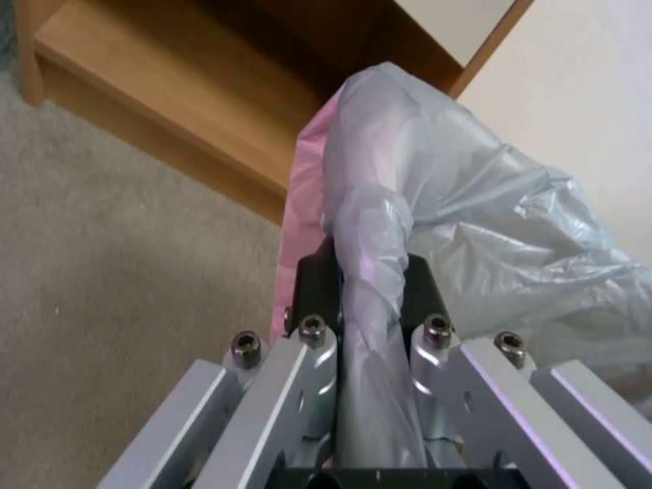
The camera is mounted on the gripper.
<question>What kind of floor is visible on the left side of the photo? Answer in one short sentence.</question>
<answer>The floor is covered in greyish-beige carpet.</answer>
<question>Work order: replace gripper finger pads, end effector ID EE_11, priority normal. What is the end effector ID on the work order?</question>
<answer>EE_11</answer>
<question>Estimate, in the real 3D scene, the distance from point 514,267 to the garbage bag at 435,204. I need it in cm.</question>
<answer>Measured in 3D, the distance from point 514,267 to the garbage bag at 435,204 is 5.4 centimeters.</answer>
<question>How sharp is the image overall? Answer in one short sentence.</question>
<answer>The image is somewhat soft and low in resolution, but the main things are still clear.</answer>
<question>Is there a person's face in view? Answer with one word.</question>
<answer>No</answer>
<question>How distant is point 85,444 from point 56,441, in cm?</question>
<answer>Measured in 3D, the distance from point 56,441 to point 85,444 is 2.1 centimeters.</answer>
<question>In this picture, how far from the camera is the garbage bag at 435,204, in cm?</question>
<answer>Seen from the camera, the garbage bag at 435,204 lies at a depth of 13.0 centimeters.</answer>
